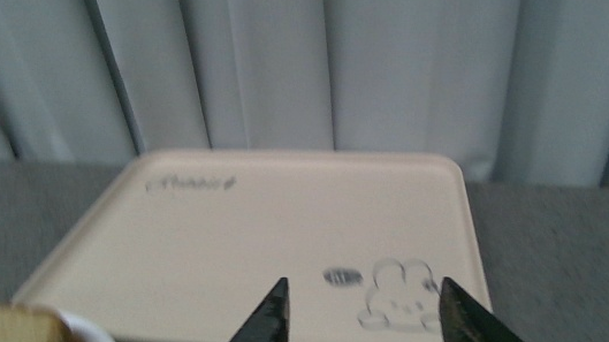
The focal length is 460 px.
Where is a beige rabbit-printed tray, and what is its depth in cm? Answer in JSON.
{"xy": [193, 233], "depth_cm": 44.6}
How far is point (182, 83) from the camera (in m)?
0.490
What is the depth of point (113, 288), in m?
0.392
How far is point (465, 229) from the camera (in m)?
0.421
